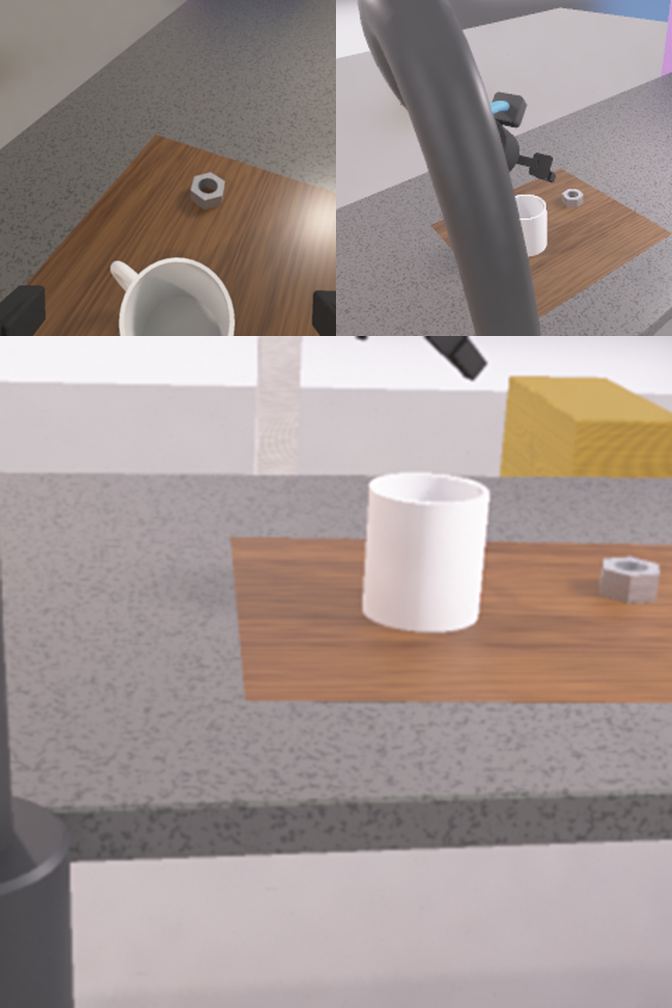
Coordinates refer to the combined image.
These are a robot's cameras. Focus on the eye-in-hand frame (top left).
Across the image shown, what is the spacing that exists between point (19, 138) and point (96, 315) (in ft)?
1.059

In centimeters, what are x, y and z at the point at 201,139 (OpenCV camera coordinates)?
(5.3, -4.5, 42.1)

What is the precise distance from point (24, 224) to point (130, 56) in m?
0.446

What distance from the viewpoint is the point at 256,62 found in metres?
0.570

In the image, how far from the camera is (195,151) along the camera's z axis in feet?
1.324

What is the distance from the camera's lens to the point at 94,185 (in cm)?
37.5

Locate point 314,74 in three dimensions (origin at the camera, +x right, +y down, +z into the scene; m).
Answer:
(0.288, -0.184, 0.523)

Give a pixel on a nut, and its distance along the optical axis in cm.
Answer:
(210,184), 35.0 cm

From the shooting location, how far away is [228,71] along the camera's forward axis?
21.85 inches

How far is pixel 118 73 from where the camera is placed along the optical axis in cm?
58.0

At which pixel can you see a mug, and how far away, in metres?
[174, 312], 0.258 metres

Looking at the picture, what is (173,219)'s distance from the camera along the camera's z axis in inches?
12.97

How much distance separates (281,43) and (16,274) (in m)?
0.673

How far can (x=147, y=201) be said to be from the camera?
1.147 ft

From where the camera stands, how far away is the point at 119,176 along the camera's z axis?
1.252 ft
